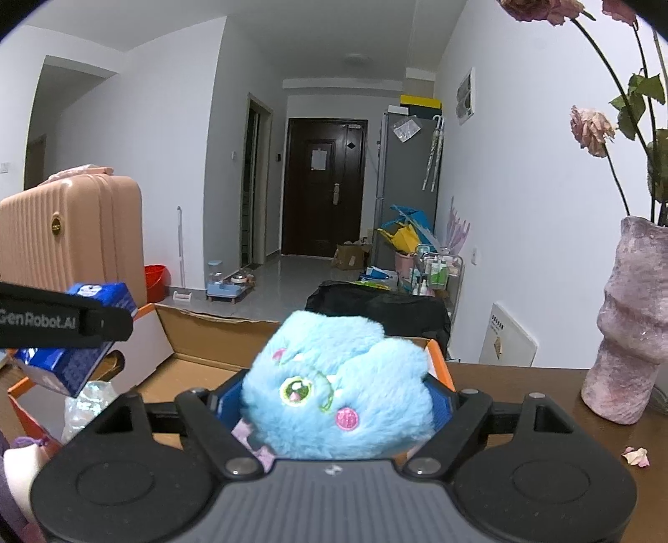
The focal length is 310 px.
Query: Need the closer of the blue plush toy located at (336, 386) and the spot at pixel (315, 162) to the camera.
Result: the blue plush toy located at (336, 386)
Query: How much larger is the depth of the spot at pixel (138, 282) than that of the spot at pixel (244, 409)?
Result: 29 cm
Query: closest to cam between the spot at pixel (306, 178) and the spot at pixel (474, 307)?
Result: the spot at pixel (474, 307)
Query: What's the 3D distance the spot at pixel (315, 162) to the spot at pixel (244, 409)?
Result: 463 cm
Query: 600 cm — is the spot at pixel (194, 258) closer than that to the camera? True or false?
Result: true
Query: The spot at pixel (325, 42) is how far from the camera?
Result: 250 cm
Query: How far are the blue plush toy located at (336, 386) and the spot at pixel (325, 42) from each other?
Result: 371 cm
